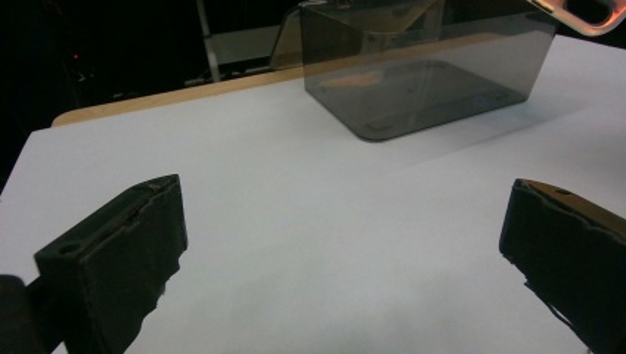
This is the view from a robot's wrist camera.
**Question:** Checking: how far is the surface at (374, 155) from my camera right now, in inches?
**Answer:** 11.4

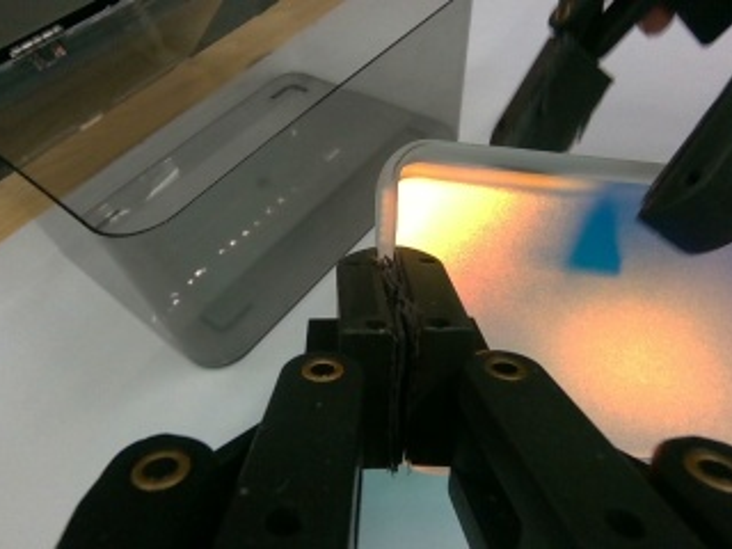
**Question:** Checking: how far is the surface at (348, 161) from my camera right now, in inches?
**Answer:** 9.3

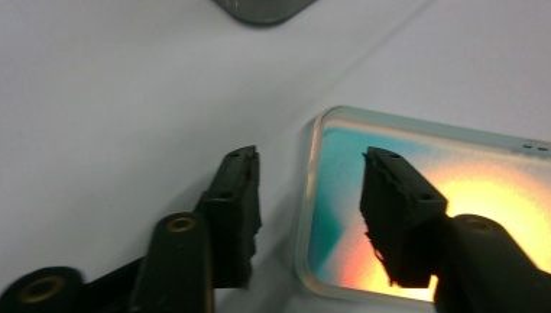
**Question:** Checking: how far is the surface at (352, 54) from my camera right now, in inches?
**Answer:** 6.0

